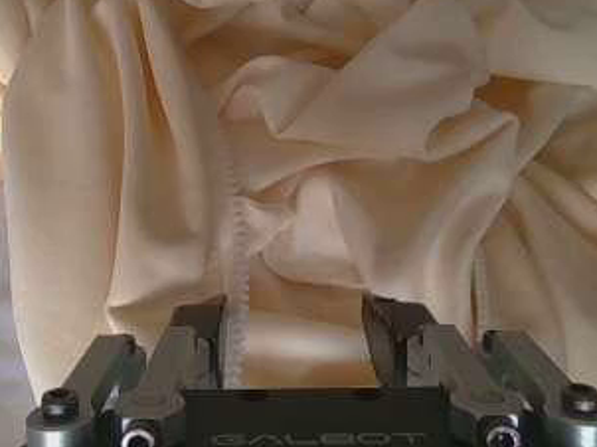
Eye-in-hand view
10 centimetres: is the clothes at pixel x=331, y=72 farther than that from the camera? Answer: Yes
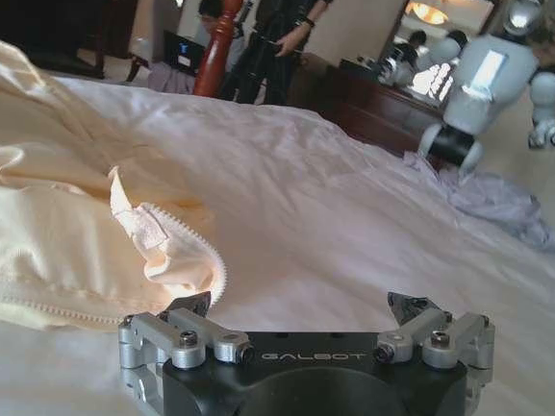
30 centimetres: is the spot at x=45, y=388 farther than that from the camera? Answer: No
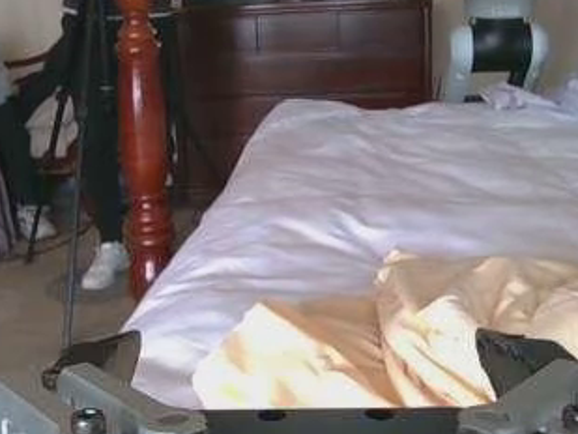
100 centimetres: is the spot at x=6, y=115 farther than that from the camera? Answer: Yes
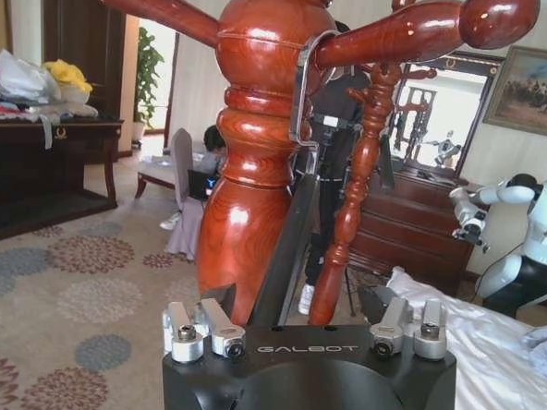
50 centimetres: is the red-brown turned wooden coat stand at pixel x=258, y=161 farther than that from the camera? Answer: No
